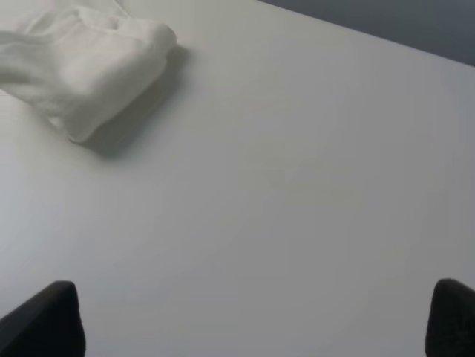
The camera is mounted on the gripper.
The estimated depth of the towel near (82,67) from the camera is 503 mm.
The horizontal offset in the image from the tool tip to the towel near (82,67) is 162 mm left.
